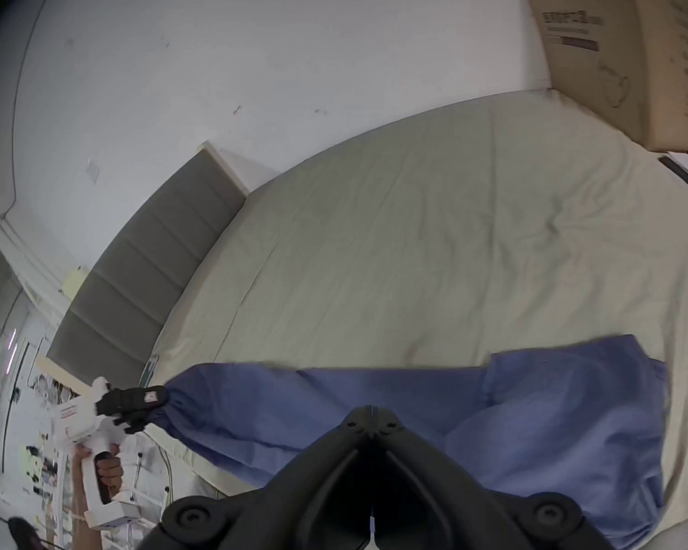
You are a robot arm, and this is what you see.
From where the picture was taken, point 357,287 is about 39.0 centimeters away.
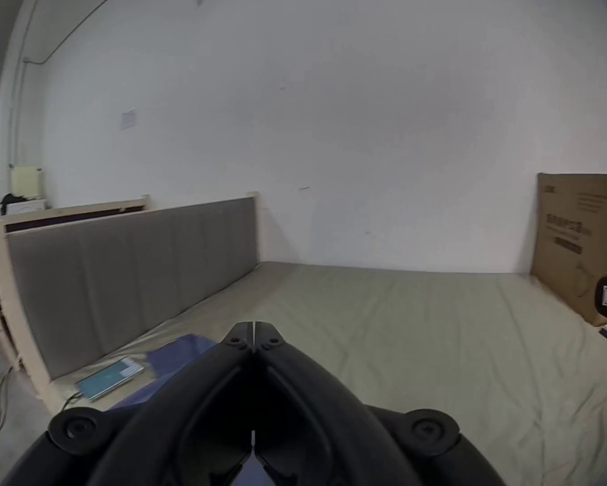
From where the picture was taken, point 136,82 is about 138.7 centimeters away.
